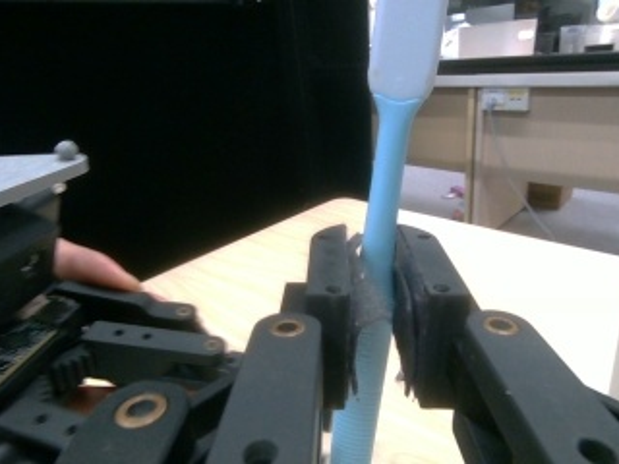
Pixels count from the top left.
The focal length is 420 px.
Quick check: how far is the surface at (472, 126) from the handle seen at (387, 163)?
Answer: 5.5 ft
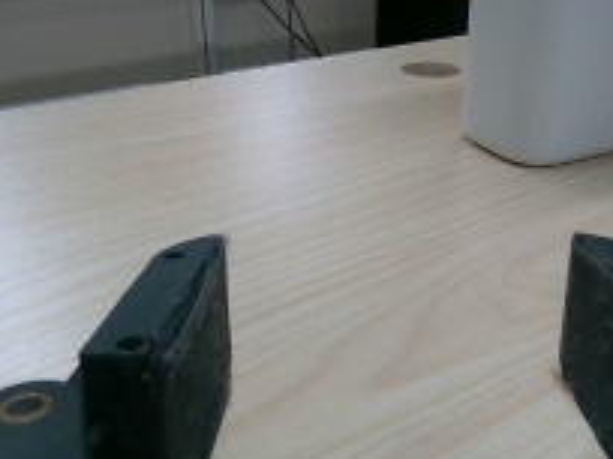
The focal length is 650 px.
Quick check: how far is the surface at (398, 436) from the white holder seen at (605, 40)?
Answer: 0.8 ft
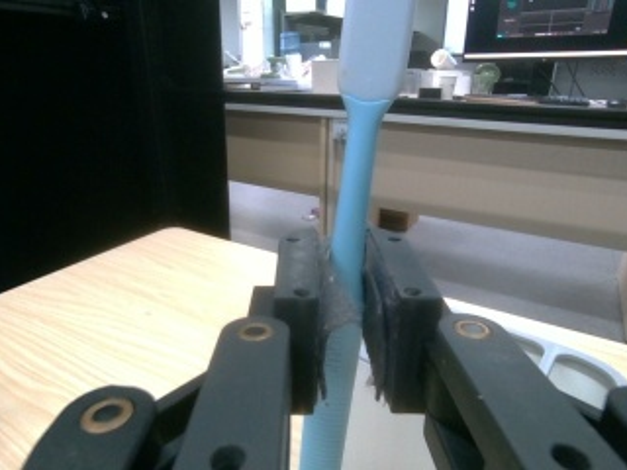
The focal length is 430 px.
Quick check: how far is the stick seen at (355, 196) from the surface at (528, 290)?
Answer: 6.5 ft
